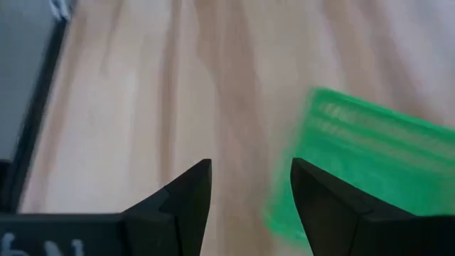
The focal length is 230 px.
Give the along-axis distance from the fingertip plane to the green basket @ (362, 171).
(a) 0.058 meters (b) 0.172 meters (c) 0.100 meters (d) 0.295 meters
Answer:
c
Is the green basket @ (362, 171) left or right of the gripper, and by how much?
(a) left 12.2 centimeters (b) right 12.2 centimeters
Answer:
b
